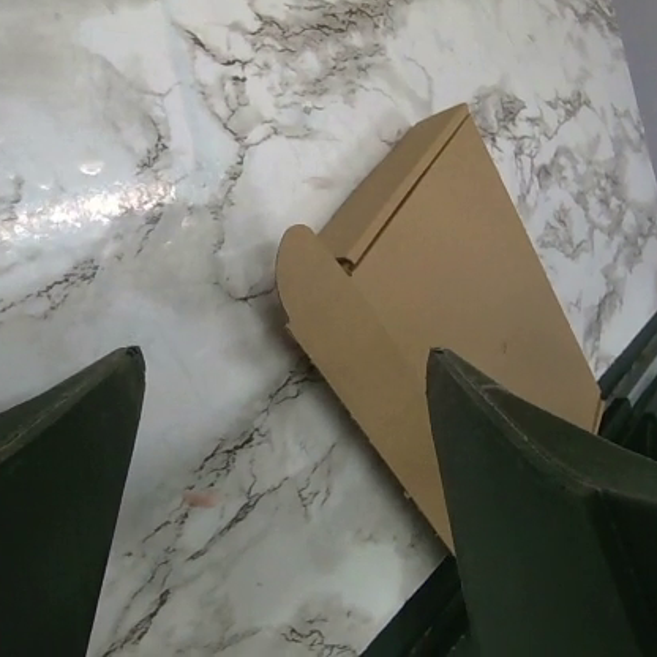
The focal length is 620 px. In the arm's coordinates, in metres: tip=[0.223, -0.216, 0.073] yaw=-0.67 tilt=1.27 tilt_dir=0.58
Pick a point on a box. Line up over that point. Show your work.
Box: pixel (425, 262)
Going straight down, the gripper lands at: (146, 382)
Offset right in the picture ≈ 0.105 m
Offset up in the picture ≈ 0.054 m
Picture right, in the arm's axes = (cos(yaw), sin(yaw)) = (cos(-0.67), sin(-0.67)) = (0.784, -0.621)
Picture up, in the arm's axes = (-sin(yaw), cos(yaw)) = (0.621, 0.784)
Move = offset right * picture right + offset up * picture up = 0.105 * (0.784, -0.621) + 0.054 * (0.621, 0.784) = (0.116, -0.023) m
New position = tip + move = (0.223, -0.216) + (0.116, -0.023) = (0.339, -0.239) m
Distance to move = sqrt(0.116^2 + (-0.023)^2) = 0.118 m
Lined up to begin with (within 0.02 m)? 0.118 >= 0.02, so no
